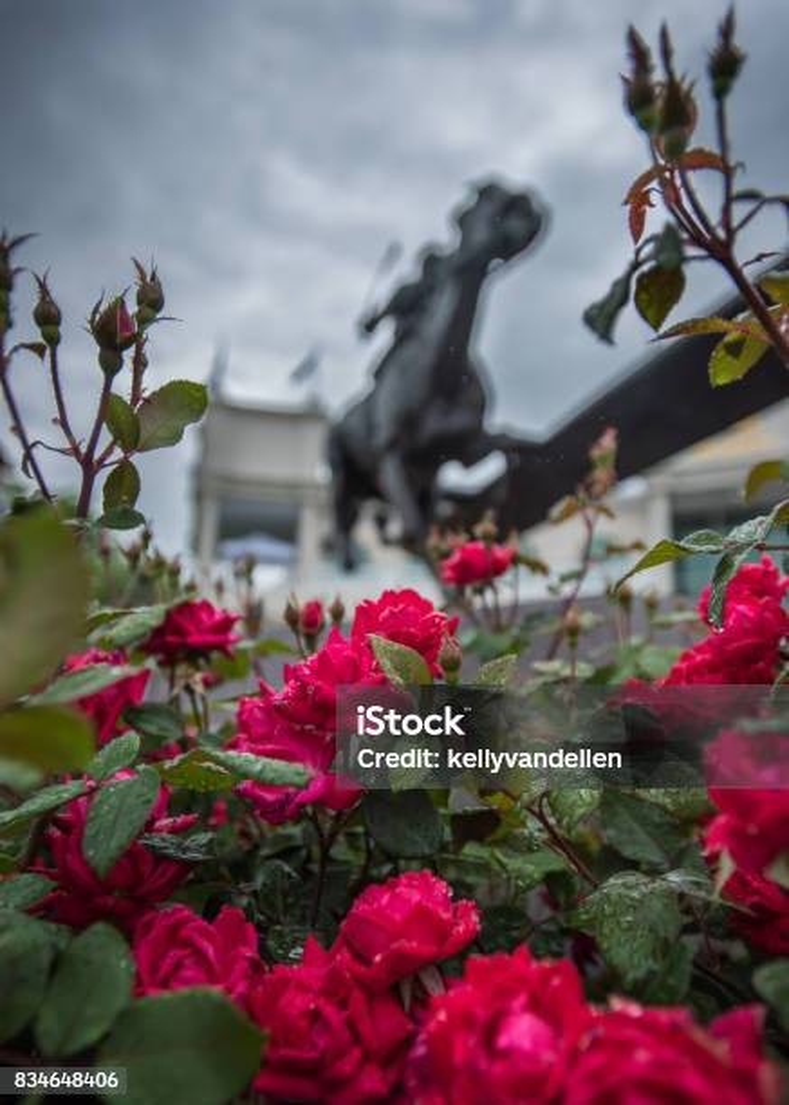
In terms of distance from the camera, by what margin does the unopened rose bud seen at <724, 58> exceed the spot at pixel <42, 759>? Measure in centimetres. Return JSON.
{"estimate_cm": 8.1}
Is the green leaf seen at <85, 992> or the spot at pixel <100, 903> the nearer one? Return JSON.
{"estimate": "green leaf seen at <85, 992>"}
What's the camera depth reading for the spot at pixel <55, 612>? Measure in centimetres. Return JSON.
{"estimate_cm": 30.8}
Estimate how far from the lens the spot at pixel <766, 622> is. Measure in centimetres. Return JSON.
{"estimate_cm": 52.2}
